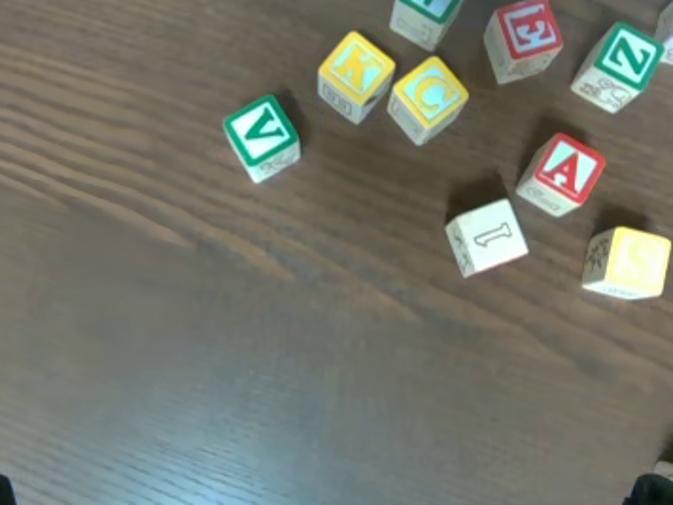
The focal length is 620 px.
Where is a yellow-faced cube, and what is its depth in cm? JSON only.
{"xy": [358, 67], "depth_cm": 32.0}
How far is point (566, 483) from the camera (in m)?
0.33
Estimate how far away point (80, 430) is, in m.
0.33
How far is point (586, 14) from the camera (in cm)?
35.3
